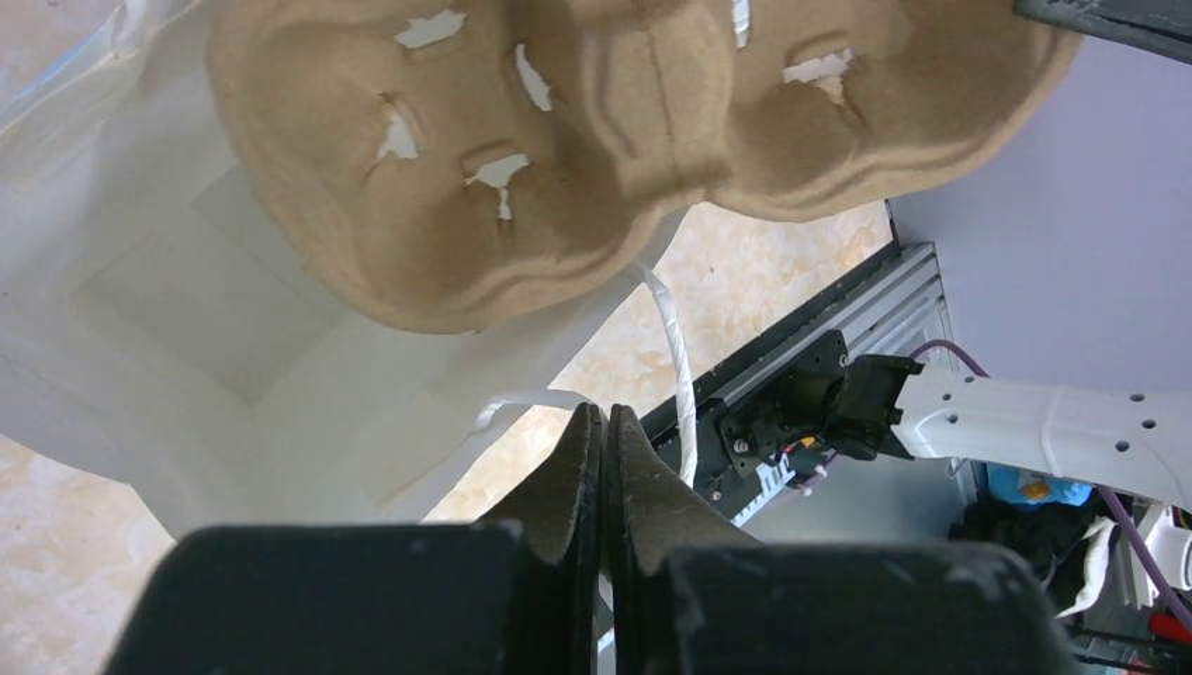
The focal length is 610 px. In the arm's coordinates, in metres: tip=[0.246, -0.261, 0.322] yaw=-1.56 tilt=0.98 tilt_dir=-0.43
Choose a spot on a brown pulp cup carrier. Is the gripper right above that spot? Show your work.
Brown pulp cup carrier: at (474, 161)
Spot straight below the gripper: (358, 358)
Offset right in the image ≈ -0.013 m (measured parallel to the ground, though from here the point appears right of the landing spot)
Offset up in the image ≈ 0.074 m
Image right, in the arm's axes = (cos(yaw), sin(yaw)) = (cos(-1.56), sin(-1.56)) = (0.011, -1.000)
Image up, in the arm's axes = (-sin(yaw), cos(yaw)) = (1.000, 0.011)
Move = offset right × image right + offset up × image up = -0.013 × (0.011, -1.000) + 0.074 × (1.000, 0.011) = (0.074, 0.014) m
Goal = tip + move = (0.246, -0.261) + (0.074, 0.014) = (0.320, -0.247) m
Distance to move = √(0.074² + 0.014²) = 0.075 m
Lined up (within 0.02 m)? 0.075 ≥ 0.02, so no
